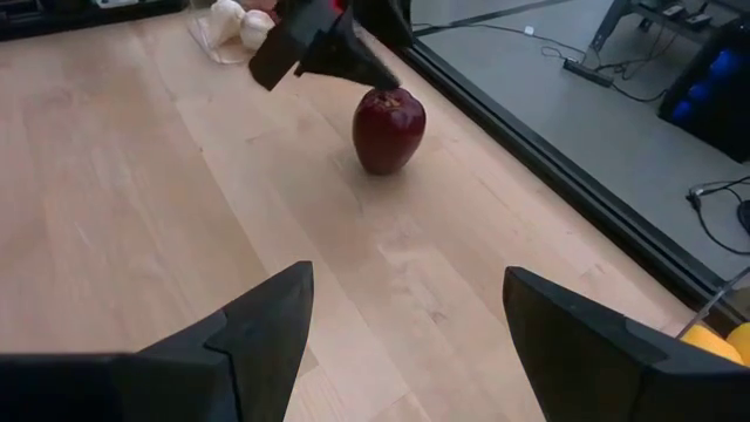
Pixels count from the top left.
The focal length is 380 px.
Work out how much the end effector should move sideways and vertically to point at the dark red apple at 389,116.
Left 0.2cm, up 1.6cm.
Give the along-axis distance from the fingertip plane to the dark red apple at 389,116.
25.3cm.
